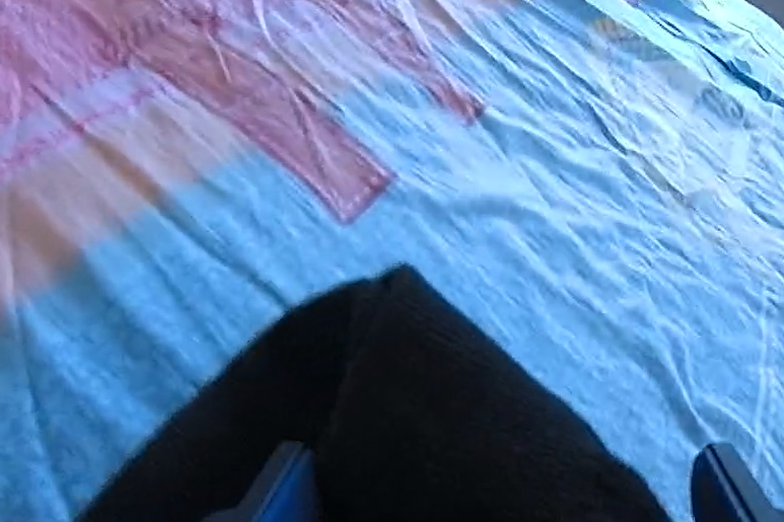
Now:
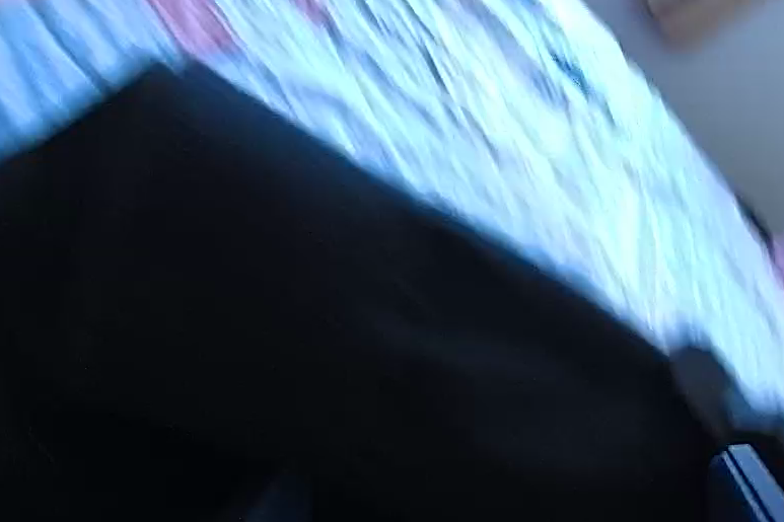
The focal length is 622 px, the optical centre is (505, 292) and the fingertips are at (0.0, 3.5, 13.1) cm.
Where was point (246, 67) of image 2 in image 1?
[405, 205]
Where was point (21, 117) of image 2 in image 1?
[187, 348]
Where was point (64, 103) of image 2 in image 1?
[230, 322]
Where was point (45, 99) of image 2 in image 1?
[206, 320]
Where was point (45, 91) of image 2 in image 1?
[203, 310]
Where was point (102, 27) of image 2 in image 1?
[242, 212]
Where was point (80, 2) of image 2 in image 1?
[212, 192]
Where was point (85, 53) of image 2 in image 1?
[233, 249]
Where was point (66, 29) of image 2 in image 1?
[206, 229]
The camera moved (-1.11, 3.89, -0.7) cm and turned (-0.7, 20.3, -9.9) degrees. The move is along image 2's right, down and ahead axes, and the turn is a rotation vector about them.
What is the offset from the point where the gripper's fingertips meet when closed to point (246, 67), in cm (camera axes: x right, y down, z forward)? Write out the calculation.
Match in image 1: (405, 205)
Lens distortion: too large to triangulate
Estimated depth ≈ 22.9 cm
Right of the camera ≈ -10.7 cm
Down from the camera ≈ -9.3 cm
Offset = (right, down, depth) - fingertips = (-10.7, -9.3, 22.9) - (0.0, 3.5, 13.1) = (-10.7, -12.8, 9.8) cm
Between the fingers? no
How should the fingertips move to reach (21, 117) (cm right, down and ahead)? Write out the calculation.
Match in image 1: (187, 348)
Lens distortion: too large to triangulate
Estimated depth ≈ 12.6 cm
Right of the camera ≈ -13.1 cm
Down from the camera ≈ -4.8 cm
Offset = (right, down, depth) - fingertips = (-13.1, -4.8, 12.6) - (0.0, 3.5, 13.1) = (-13.1, -8.3, -0.5) cm
Between the fingers? no
